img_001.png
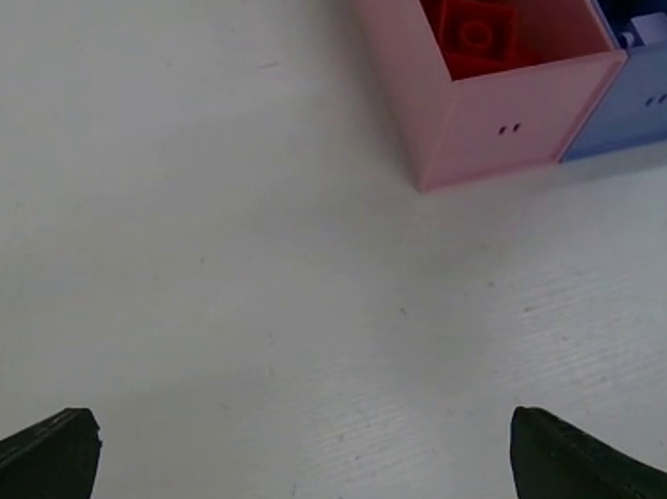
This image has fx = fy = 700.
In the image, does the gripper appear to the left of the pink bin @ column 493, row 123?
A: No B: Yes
B
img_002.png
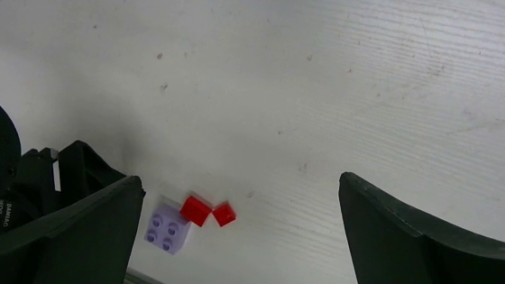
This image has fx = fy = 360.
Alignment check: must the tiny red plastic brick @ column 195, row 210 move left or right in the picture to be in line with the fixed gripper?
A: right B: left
A
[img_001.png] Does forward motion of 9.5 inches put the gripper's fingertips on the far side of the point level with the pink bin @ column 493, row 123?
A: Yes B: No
A
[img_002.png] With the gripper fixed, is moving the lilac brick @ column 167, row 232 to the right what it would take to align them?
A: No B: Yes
B
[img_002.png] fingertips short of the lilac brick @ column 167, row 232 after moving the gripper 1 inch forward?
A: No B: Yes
B
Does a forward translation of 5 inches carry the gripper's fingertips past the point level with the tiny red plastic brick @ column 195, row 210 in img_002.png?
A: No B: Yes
B
